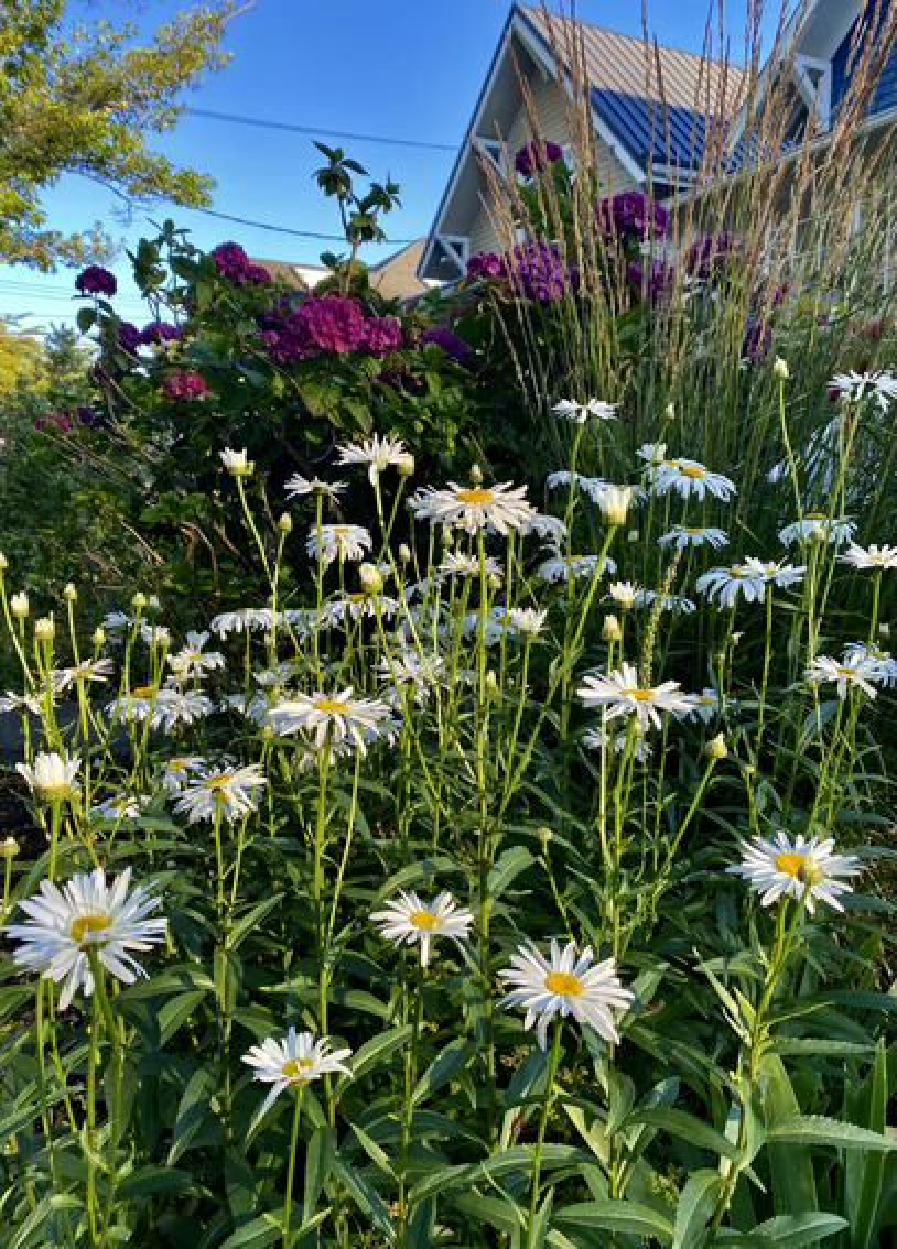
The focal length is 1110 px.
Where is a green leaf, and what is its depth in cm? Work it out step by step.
Pixel: (615, 1217)
Opposite edges: (556, 1210), (671, 1223)
Size in pixels = √((671 - 556)² + (1223 - 1210)²) = 116 px
True size ≈ 7.4 cm
Distance = focal length · true size / size in pixels = 1110 · 7.4 / 116 = 70.8 cm
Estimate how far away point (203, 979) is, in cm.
86.3
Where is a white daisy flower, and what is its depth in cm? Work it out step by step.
Pixel: (565, 990)
Opposite edges: (499, 972), (629, 1005)
Size in pixels = √((629 - 499)² + (1005 - 972)²) = 134 px
True size ≈ 8.1 cm
Distance = focal length · true size / size in pixels = 1110 · 8.1 / 134 = 67.1 cm
